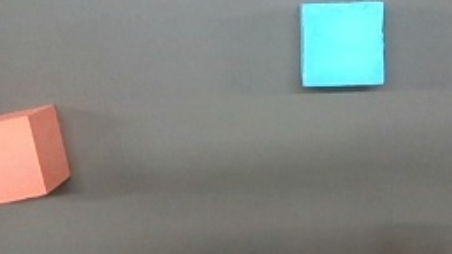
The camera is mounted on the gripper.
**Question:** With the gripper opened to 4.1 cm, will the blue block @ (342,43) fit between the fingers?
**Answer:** Nope

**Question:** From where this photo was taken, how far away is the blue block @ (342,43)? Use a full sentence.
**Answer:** The camera is separated from the blue block @ (342,43) by 497 mm.

